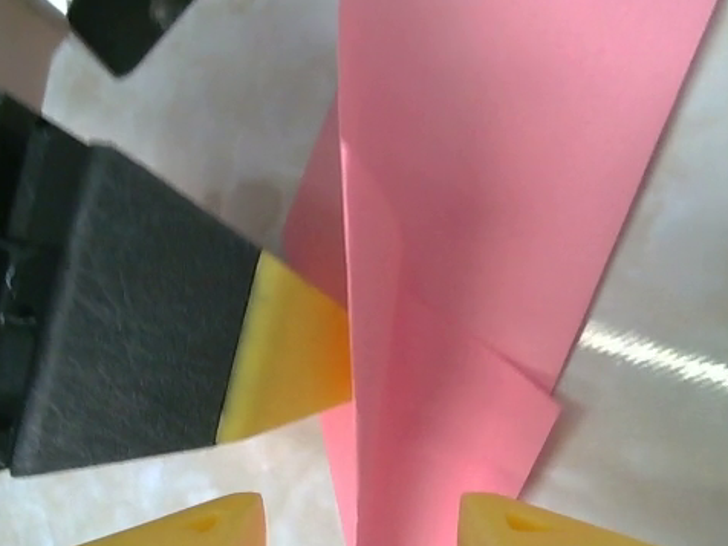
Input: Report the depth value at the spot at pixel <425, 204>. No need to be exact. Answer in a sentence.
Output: By my estimate, the spot at pixel <425, 204> is 6 inches from the camera.
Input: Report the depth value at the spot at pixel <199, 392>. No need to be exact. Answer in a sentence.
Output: By my estimate, the spot at pixel <199, 392> is 4 inches from the camera.
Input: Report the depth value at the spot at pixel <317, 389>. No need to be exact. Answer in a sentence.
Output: By my estimate, the spot at pixel <317, 389> is 5 inches from the camera.
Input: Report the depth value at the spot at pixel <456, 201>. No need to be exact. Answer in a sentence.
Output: By my estimate, the spot at pixel <456, 201> is 6 inches from the camera.
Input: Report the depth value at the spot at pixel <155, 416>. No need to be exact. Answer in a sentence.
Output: By my estimate, the spot at pixel <155, 416> is 4 inches from the camera.
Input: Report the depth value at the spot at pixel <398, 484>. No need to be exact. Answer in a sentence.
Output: By my estimate, the spot at pixel <398, 484> is 6 inches from the camera.
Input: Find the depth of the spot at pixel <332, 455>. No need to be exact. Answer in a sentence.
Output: The range from the camera to the spot at pixel <332, 455> is 6 inches.
